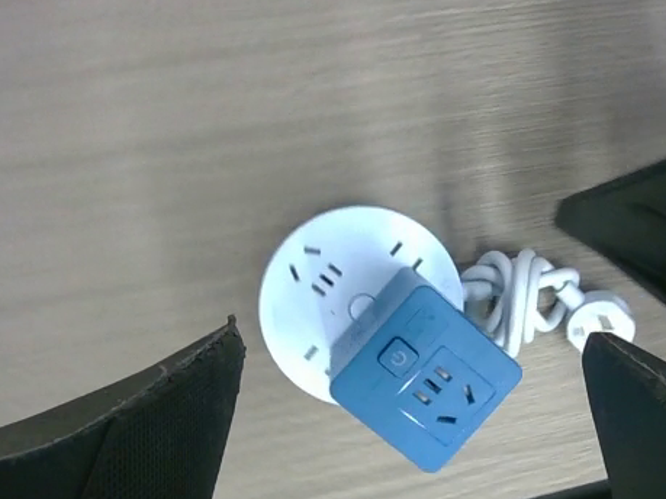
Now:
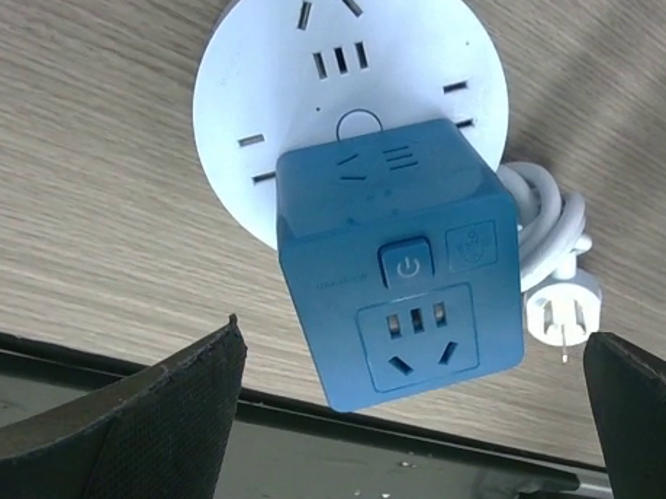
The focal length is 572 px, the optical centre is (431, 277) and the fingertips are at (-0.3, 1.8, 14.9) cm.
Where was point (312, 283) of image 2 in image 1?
[359, 399]
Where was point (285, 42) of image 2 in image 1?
[295, 291]
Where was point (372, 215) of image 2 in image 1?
[365, 343]
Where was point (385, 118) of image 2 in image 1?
[371, 291]
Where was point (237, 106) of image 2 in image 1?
[293, 339]
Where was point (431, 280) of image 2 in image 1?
[419, 357]
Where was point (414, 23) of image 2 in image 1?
[352, 235]
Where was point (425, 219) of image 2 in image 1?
[390, 326]
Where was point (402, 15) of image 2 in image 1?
[343, 236]
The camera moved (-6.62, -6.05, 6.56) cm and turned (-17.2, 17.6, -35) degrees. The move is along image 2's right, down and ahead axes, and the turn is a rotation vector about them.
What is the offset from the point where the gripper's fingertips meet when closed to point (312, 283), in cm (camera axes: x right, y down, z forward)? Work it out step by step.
Same point in image 1: (359, 399)
Lens distortion: small
Corrected for the turn = (359, 399) rotated by (17.2, -17.6, 35) degrees = (167, 112)
Disparity in y = 112 - 283 = -171 px
Pixels from centre = 112 - 277 = -165 px
Depth = (focal length * move down - pixels from centre * move ahead) / disparity = (572 * (-6.05) - (-165) * 6.56) / (-171) = (-3460.6 - (-1082.4)) / (-171) = -2378.2 / (-171) = 13.9 cm
Right of the camera = (x - centre x) * depth / focal length = (312 - 431) * 13.9 / 572 = -2.9 cm
Down from the camera = (y - centre y) * depth / focal length = (283 - 277) * 13.9 / 572 = 0.1 cm
Offset = (right, down, depth) - fingertips = (-2.9, 0.1, 13.9) - (-0.3, 1.8, 14.9) = (-2.6, -1.7, -1.0) cm
If I closed now, would that point be between the fingertips? no
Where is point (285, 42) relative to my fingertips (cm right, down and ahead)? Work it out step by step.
Same point in image 1: (295, 291)
Lens distortion: small
Corrected for the turn = (295, 291) rotated by (17.2, -17.6, 35) degrees = (161, -44)
Disparity in x = 161 - 285 = -124 px
Pixels from centre = 161 - 431 = -270 px
Depth = (focal length * move right - pixels from centre * move ahead) / disparity = (572 * (-6.62) - (-270) * 6.56) / (-124) = (-3786.64 - (-1771.2)) / (-124) = -2015.44 / (-124) = 16.3 cm
Right of the camera = (x - centre x) * depth / focal length = (285 - 431) * 16.3 / 572 = -4.2 cm
Down from the camera = (y - centre y) * depth / focal length = (42 - 277) * 16.3 / 572 = -6.7 cm
Offset = (right, down, depth) - fingertips = (-4.2, -6.7, 16.3) - (-0.3, 1.8, 14.9) = (-3.9, -8.5, 1.4) cm
If I closed now, would that point be between the fingertips? no
